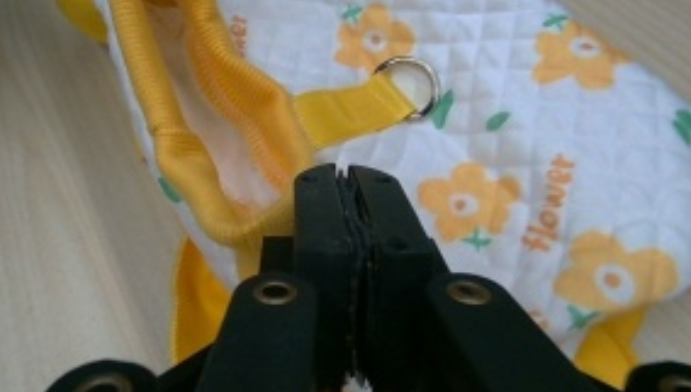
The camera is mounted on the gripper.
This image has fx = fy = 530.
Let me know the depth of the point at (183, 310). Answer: 6.3 inches.
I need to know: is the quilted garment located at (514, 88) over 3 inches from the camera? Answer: Yep.
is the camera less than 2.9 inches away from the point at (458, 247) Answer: Nope.
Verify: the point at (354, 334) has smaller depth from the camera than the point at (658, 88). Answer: Yep.
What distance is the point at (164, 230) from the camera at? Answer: 7.0 inches.
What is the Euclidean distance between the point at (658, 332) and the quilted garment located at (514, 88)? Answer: 3.3 inches.
